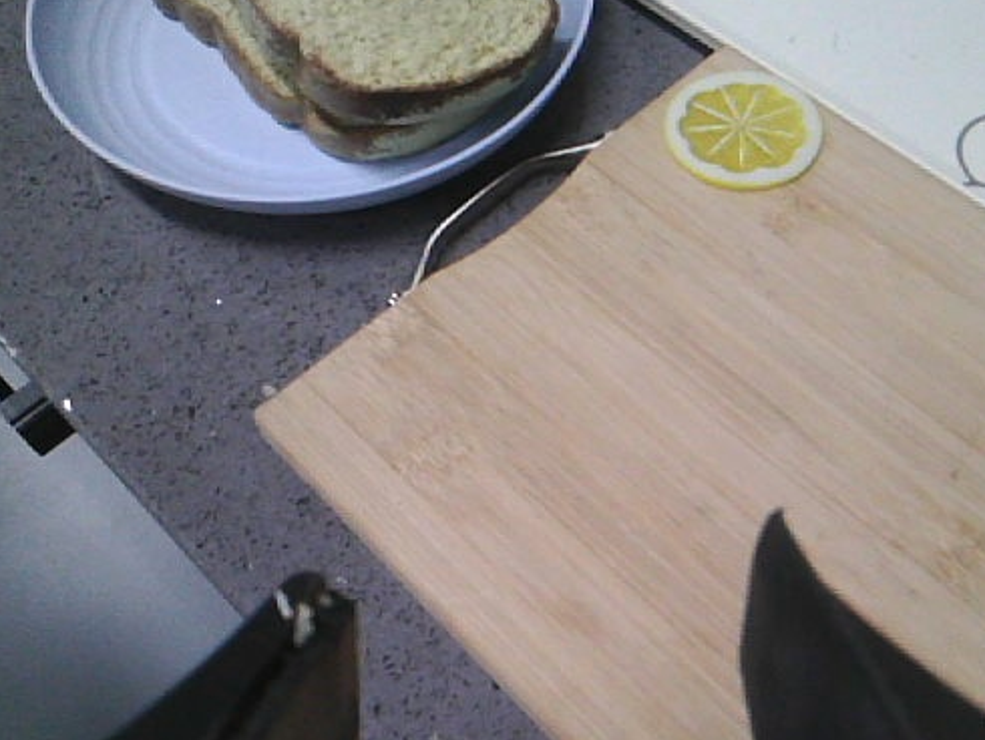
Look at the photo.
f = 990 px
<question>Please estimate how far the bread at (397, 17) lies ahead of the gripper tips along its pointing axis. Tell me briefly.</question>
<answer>28.1 centimeters forward.</answer>
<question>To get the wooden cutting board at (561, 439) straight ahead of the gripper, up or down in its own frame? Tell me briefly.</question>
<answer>The gripper should go down.</answer>
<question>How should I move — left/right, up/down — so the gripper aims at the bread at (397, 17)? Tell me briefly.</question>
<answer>It needs 5.0 centimeters left and 6.3 centimeters up.</answer>
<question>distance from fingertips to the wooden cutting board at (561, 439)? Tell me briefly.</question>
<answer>The gap is 19.7 centimeters.</answer>
